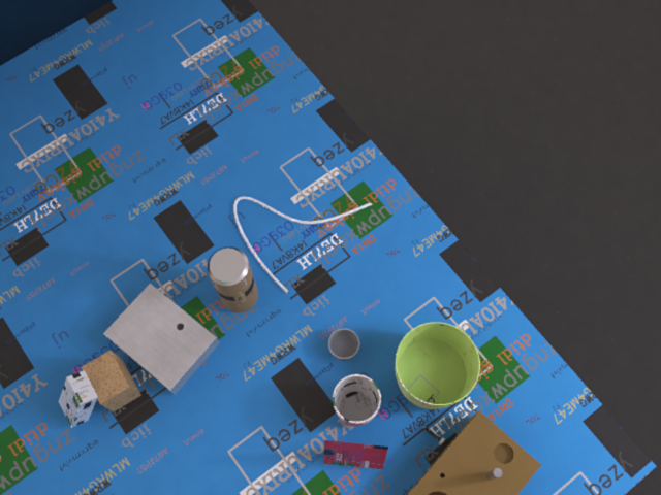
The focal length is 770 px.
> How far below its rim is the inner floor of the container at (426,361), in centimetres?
6.8 centimeters
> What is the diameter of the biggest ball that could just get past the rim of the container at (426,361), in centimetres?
10.5 centimeters
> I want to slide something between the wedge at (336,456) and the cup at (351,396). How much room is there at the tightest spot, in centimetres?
2.7 centimeters
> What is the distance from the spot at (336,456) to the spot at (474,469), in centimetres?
17.4 centimeters
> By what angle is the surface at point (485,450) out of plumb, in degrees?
90 deg
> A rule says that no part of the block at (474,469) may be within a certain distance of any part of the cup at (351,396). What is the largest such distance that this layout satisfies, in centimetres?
9.3 centimeters
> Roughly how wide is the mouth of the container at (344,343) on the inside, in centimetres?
3.9 centimeters
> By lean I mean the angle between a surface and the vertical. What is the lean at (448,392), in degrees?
90 deg
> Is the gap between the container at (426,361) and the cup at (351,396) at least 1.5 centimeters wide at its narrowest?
yes
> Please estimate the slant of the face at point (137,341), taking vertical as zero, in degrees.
90 deg
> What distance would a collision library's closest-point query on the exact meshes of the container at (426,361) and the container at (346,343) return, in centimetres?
5.3 centimeters
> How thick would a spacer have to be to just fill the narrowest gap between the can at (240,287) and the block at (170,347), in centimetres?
4.2 centimeters
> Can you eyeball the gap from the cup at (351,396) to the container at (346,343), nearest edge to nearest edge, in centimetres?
3.5 centimeters
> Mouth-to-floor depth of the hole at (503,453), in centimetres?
0.7 centimeters
